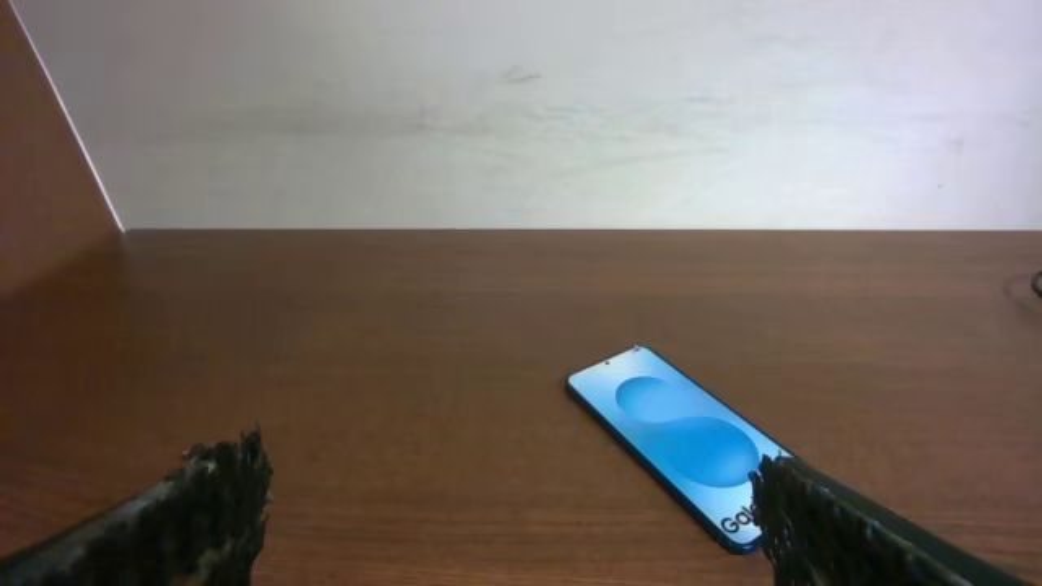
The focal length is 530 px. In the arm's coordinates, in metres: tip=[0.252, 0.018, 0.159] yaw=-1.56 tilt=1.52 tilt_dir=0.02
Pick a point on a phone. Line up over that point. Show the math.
Phone: at (700, 448)
Where the gripper would land: below the image
Offset right in the image ≈ 0.102 m
Offset up in the image ≈ 0.168 m
Image right, in the arm's axes = (cos(yaw), sin(yaw)) = (cos(-1.56), sin(-1.56)) = (0.011, -1.000)
Image up, in the arm's axes = (-sin(yaw), cos(yaw)) = (1.000, 0.011)
Move = offset right × image right + offset up × image up = 0.102 × (0.011, -1.000) + 0.168 × (1.000, 0.011) = (0.169, -0.100) m
Target = tip + move = (0.252, 0.018) + (0.169, -0.100) = (0.421, -0.082) m
Length of the move = √(0.169² + (-0.100)²) = 0.196 m
Lined up before the move (within 0.02 m)? 0.196 ≥ 0.02, so no
